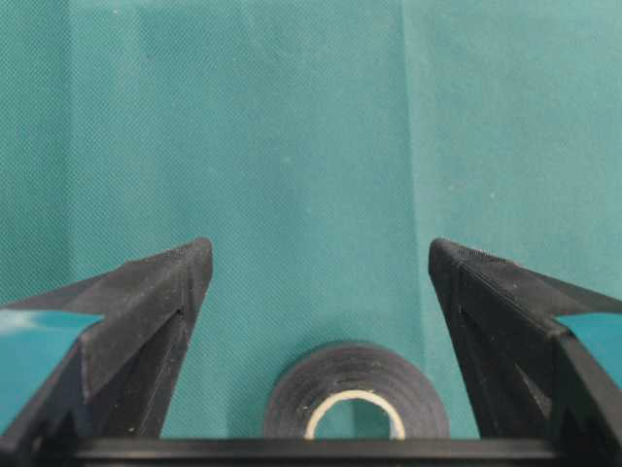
(1) Could you estimate how far point (472, 299) is from the camera?
Solution: About 13.3 cm
(2) Is point (183, 421) nearer the camera than point (603, 299), or is it the reverse?
Solution: Point (603, 299)
(3) So how far away from us is point (528, 121) in this picture?
Solution: About 25.6 cm
(4) Depth to point (539, 364), please.
Solution: About 10.3 cm
(5) What depth does the camera see point (456, 295) at?
Solution: About 14.4 cm
